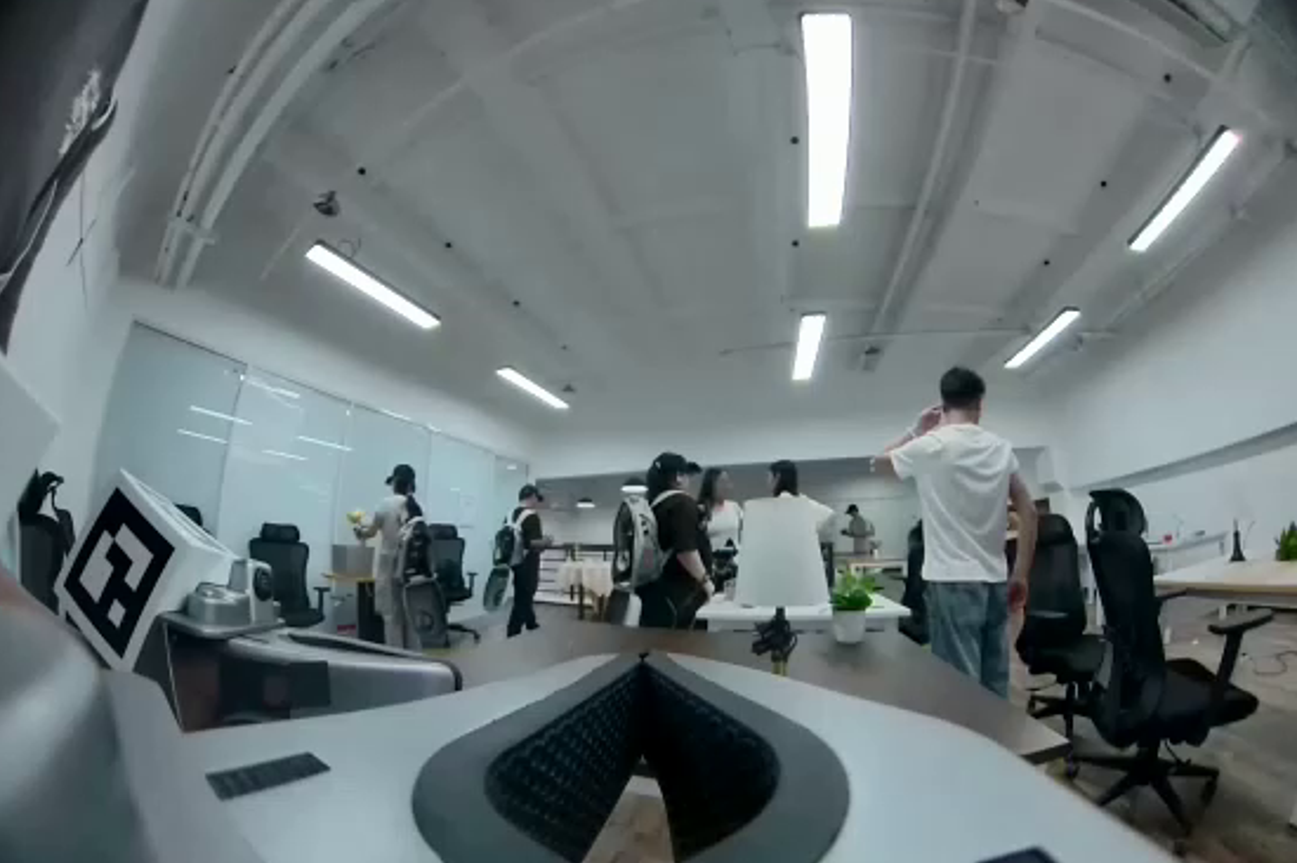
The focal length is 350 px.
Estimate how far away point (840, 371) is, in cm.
450.4
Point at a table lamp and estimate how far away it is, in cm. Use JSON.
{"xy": [786, 569], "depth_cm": 50.6}
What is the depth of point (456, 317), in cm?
361.0
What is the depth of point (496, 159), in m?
1.90
